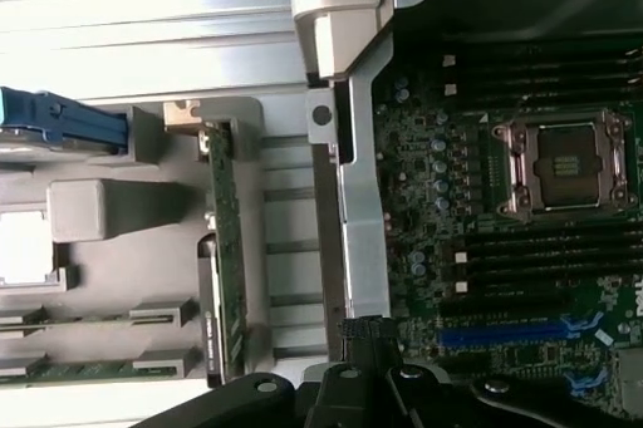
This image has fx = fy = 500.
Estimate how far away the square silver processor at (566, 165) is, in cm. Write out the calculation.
Actual size ≈ 8.4 cm
Endpoints: (509, 169), (624, 162)
Apparent size = sqrt((624 - 509)^2 + (169 - 162)^2) = 115 px
Depth = focal length * actual size / apparent size = 500 * 8.4 / 115 = 36.5 cm
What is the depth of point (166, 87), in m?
0.371
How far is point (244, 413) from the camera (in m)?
0.090
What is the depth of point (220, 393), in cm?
9.6
